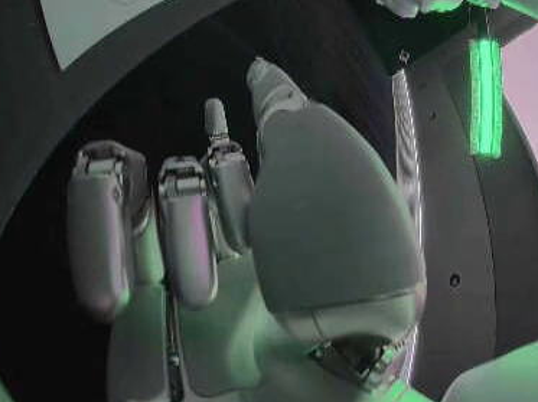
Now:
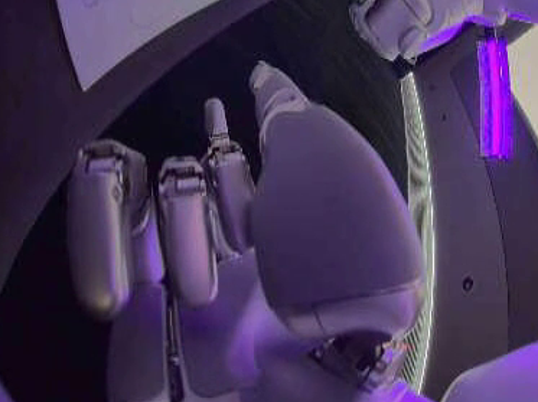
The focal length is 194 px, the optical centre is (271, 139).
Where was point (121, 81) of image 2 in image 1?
[102, 61]
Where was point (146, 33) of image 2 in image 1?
[127, 11]
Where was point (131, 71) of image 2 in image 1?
[113, 51]
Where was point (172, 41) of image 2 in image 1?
[156, 22]
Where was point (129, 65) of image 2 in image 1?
[110, 45]
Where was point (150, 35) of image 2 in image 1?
[132, 13]
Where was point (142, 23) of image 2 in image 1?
[122, 0]
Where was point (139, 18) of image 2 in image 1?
out of view
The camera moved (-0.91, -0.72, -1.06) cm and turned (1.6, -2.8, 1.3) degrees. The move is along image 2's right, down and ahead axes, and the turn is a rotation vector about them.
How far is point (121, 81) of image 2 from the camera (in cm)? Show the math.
In image 1: (102, 61)
Lens distortion: too large to triangulate
Depth ≈ 20.0 cm
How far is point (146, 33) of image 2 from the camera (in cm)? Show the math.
In image 1: (127, 11)
Lens distortion: too large to triangulate
Depth ≈ 17.7 cm
